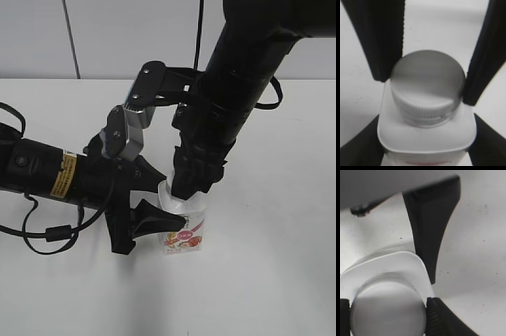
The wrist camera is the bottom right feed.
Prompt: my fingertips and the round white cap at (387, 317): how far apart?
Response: roughly 0.003 m

